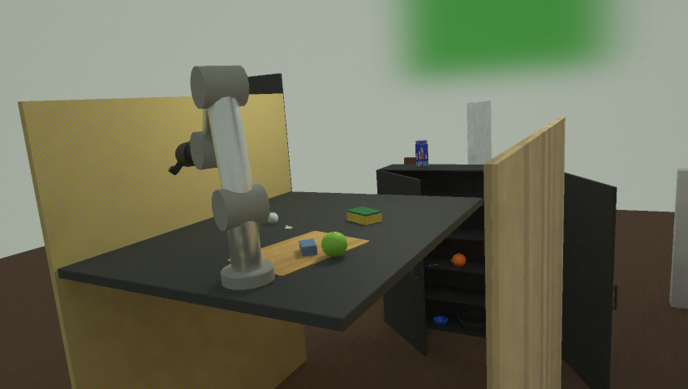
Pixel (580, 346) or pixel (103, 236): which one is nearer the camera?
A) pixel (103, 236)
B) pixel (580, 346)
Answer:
A
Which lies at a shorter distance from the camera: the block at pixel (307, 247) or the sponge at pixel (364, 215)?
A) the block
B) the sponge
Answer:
A
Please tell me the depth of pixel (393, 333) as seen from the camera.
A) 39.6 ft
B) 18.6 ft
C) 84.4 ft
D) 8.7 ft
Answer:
D
